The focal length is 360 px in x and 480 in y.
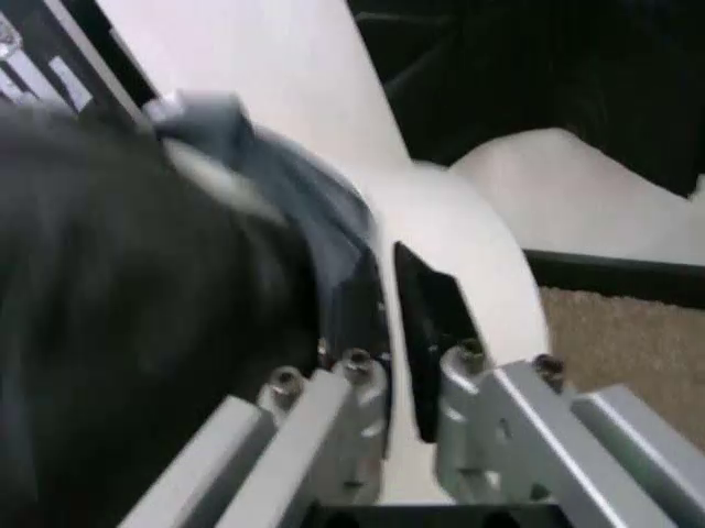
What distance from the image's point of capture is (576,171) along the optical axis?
1.353 ft

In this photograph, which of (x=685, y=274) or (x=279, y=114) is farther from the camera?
(x=279, y=114)

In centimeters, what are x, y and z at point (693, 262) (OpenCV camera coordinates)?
(40.2, -0.3, 40.8)

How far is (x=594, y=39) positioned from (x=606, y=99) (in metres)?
0.04

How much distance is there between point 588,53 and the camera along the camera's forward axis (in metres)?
0.30

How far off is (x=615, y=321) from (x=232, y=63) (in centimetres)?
65.4

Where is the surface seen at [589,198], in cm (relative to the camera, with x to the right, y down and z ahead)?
(29.1, -6.0, 42.5)

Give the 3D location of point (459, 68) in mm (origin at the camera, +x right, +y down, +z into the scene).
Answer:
(122, -160, 385)

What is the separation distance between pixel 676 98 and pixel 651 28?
0.04m

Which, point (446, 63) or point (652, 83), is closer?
point (652, 83)

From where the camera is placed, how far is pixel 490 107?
403 mm

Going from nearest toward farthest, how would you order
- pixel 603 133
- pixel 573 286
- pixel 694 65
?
pixel 694 65
pixel 603 133
pixel 573 286

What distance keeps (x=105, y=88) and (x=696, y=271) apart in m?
1.50

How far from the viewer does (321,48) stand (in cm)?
49.4

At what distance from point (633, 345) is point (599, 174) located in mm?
179

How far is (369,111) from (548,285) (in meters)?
0.33

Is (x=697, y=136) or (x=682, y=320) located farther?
(x=682, y=320)

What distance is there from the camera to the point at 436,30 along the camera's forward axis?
1.190 ft

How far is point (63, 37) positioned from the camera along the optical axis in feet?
3.58

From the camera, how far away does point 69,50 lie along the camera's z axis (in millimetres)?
1107

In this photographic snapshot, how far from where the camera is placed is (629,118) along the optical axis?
0.30 m

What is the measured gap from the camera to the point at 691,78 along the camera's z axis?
24.1 centimetres

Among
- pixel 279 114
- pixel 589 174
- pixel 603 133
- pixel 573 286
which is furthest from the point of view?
pixel 279 114
